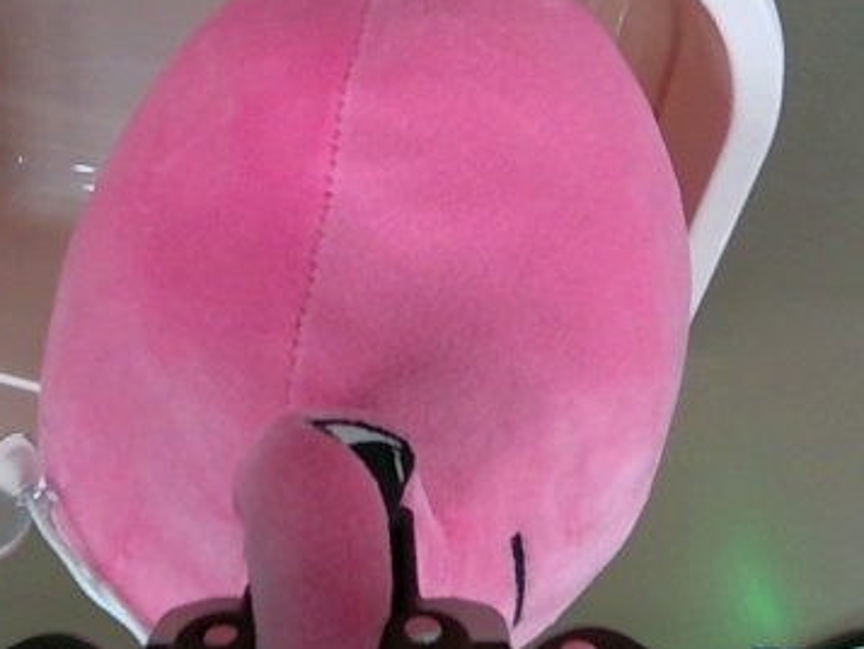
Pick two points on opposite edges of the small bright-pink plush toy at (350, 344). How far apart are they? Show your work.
Actual size ≈ 14.8 cm
Opposite edges: (87, 555), (647, 107)
Size in pixels = sqrt((647 - 87)^2 + (555 - 107)^2) = 717 px
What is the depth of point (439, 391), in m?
0.162
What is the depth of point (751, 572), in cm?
57.2
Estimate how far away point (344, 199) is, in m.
0.175
